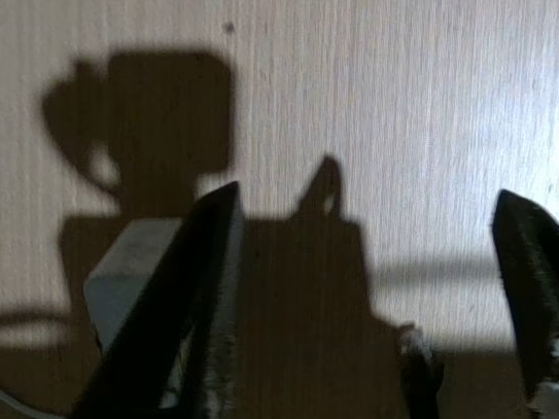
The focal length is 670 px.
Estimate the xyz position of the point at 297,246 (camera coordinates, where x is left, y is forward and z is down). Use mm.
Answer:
(-7, 278, 16)

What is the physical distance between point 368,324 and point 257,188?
73 mm

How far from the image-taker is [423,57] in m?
0.264

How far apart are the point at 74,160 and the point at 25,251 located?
0.154 feet

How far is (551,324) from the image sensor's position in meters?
0.102

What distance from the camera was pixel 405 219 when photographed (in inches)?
10.62

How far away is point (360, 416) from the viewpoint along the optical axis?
0.281m

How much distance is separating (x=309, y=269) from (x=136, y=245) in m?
0.071

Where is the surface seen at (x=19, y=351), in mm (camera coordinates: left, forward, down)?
(117, 302, 64)

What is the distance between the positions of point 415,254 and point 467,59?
0.080 metres

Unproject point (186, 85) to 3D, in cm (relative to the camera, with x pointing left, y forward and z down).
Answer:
(3.8, 27.9, -5.1)

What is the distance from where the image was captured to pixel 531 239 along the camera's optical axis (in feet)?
0.389

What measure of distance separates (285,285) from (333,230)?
31mm

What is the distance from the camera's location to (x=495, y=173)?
262mm

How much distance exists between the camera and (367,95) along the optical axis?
26.9 centimetres

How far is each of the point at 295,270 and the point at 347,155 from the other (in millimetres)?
52

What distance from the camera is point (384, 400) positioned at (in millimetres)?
278

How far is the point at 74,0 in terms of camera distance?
0.283m
